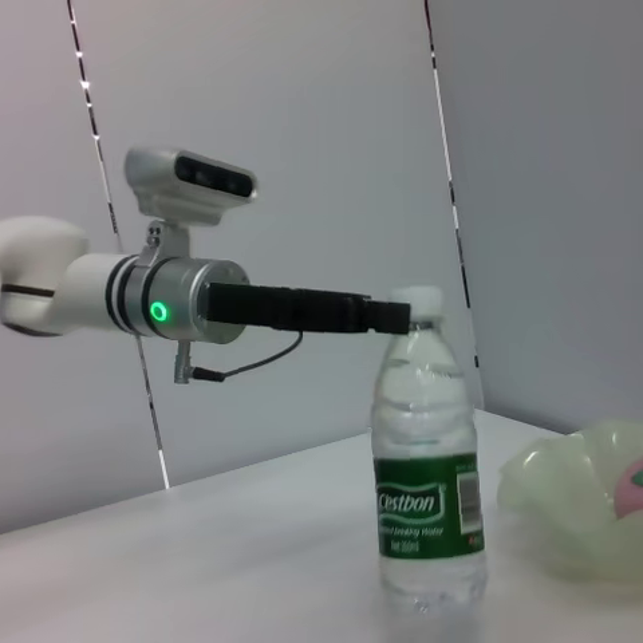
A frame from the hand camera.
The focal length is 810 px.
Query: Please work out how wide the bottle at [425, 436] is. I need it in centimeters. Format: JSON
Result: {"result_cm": 6.0}
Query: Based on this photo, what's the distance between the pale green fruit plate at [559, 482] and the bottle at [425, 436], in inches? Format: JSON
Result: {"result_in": 8.8}
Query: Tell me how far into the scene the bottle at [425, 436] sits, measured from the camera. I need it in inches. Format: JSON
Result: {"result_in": 18.2}
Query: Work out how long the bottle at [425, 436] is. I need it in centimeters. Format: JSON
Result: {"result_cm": 18.7}
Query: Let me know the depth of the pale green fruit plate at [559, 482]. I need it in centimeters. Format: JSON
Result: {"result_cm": 64.3}
